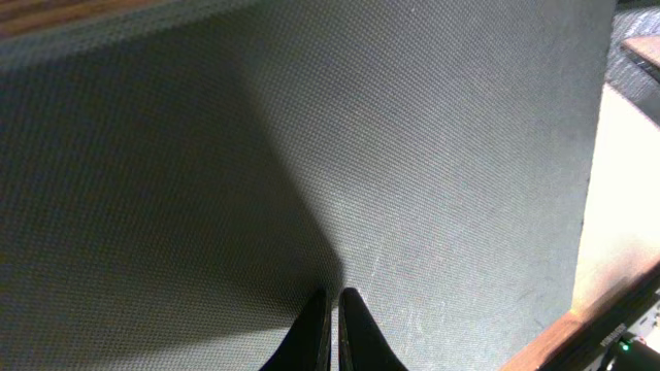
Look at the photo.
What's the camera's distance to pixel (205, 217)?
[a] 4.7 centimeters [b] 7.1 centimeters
[b]
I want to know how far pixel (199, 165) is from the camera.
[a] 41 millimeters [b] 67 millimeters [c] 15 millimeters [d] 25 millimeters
[b]
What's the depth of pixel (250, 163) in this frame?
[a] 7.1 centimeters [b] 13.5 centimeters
[a]
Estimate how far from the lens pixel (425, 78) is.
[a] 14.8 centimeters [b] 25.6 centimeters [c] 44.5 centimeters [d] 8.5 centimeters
[d]
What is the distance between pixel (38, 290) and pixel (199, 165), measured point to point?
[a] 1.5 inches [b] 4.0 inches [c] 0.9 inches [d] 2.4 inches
[a]
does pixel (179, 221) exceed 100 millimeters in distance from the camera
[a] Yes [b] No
[b]
